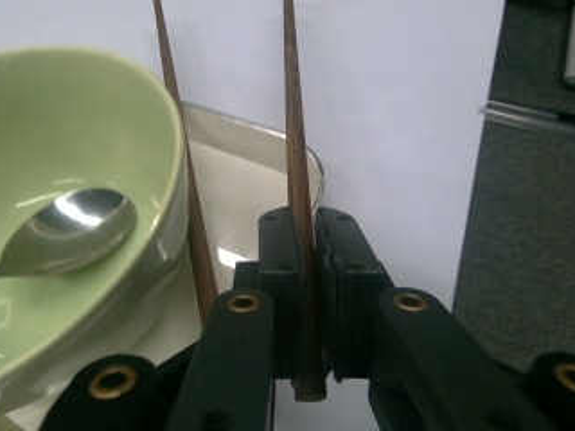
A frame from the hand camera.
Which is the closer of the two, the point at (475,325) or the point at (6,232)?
The point at (6,232).
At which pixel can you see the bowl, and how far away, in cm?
(26,135), 15cm
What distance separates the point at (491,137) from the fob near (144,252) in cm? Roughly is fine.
Not in the image.
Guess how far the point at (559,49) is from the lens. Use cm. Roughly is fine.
About 128cm.
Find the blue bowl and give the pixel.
No blue bowl in this image.
